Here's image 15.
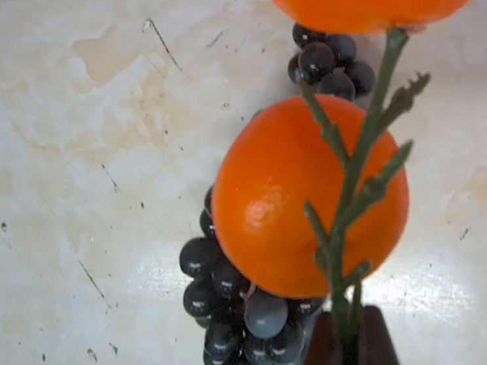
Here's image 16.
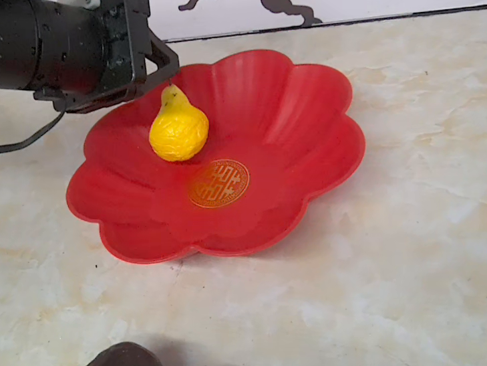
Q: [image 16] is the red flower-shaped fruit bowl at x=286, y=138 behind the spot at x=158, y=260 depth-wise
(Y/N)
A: Y.
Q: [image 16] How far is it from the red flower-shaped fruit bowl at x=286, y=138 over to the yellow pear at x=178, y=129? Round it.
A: 10 cm.
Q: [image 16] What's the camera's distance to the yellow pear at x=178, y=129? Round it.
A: 42 cm.
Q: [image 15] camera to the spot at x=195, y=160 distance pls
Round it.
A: 27 cm.
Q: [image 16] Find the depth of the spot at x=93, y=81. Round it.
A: 32 cm.
